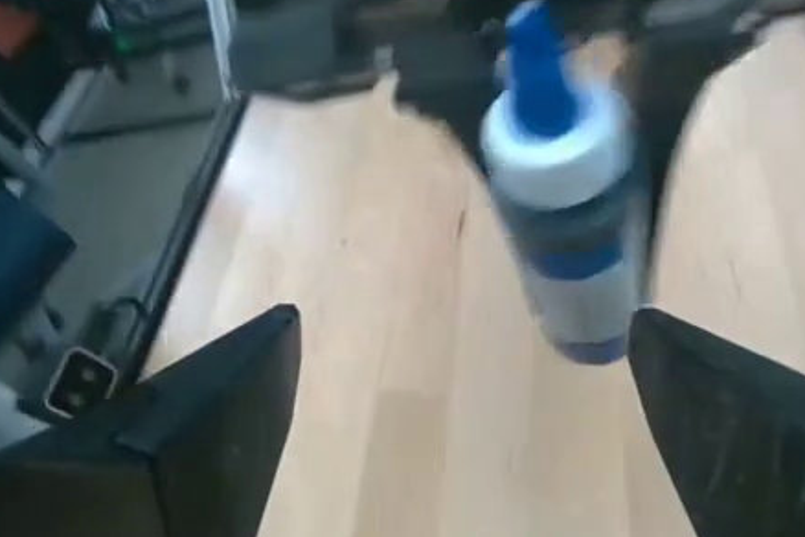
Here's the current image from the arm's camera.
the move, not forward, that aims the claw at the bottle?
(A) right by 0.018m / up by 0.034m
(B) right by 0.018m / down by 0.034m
(A) right by 0.018m / up by 0.034m
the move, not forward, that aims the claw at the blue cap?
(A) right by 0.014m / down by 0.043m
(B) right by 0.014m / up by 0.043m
(B) right by 0.014m / up by 0.043m
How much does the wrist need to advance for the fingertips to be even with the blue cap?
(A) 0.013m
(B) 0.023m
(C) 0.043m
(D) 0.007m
(B) 0.023m
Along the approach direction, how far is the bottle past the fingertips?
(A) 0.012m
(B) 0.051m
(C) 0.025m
(C) 0.025m
